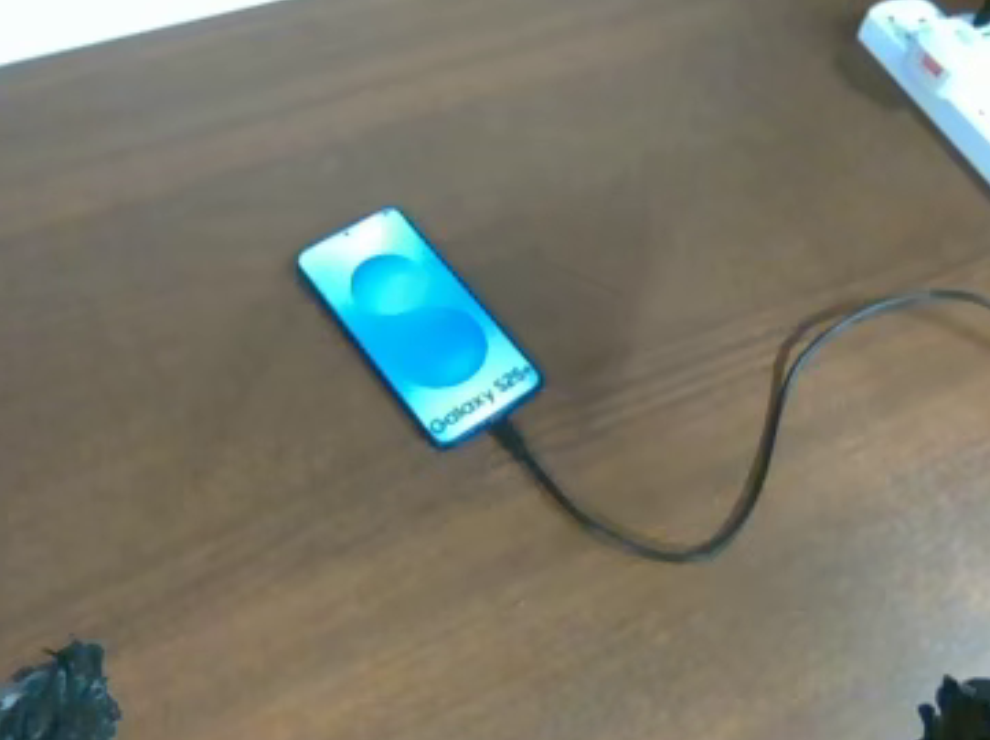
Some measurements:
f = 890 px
**Is the phone located at the right of the gripper, in this picture?
(a) No
(b) Yes**
a

**Robot self-check: advance 800mm in gripper direction; still short of the phone?
(a) Yes
(b) No**
b

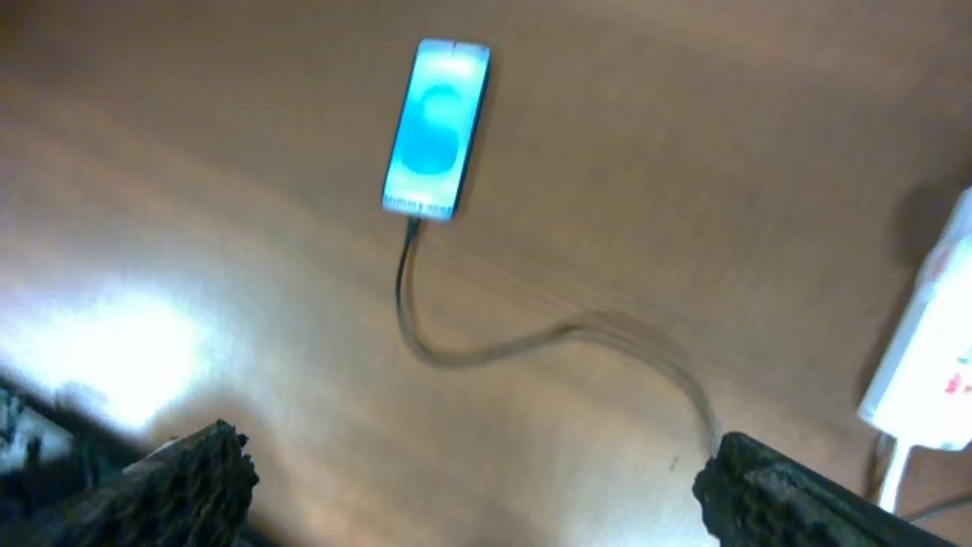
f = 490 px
**Is the phone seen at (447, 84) located at the right of the gripper, in this picture?
(a) No
(b) Yes**
a

**Robot self-check: advance 900mm in gripper direction; still short of the phone?
(a) No
(b) Yes**
a

